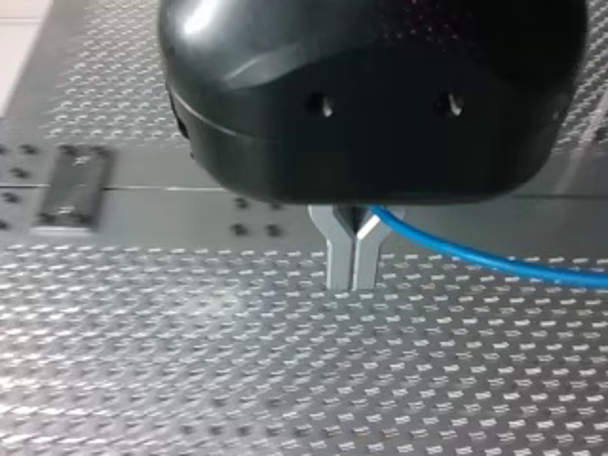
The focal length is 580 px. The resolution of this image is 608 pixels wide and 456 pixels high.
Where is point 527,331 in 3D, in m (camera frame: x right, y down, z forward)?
(0.174, 0.081, 0.446)

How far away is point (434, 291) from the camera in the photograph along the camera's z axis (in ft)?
1.538

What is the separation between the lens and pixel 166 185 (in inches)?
21.33

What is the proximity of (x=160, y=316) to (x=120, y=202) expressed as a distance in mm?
128

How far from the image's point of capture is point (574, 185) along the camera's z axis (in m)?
0.532

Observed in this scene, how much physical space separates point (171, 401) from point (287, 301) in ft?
0.384

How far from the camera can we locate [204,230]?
510mm

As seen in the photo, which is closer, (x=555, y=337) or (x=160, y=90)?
(x=555, y=337)

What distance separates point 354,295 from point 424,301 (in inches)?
2.24

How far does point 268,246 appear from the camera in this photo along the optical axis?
49.9 cm

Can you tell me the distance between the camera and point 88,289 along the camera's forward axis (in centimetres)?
47.8

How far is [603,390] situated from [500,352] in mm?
75

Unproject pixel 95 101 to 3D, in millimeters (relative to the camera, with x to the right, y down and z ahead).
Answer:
(-217, -131, 610)

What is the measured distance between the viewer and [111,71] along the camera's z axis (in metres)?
0.639

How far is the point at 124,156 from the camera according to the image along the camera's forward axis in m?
0.564

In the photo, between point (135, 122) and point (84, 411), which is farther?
point (135, 122)

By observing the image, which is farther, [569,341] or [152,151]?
[152,151]

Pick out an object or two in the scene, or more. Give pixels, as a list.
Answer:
- blue cable (567, 276)
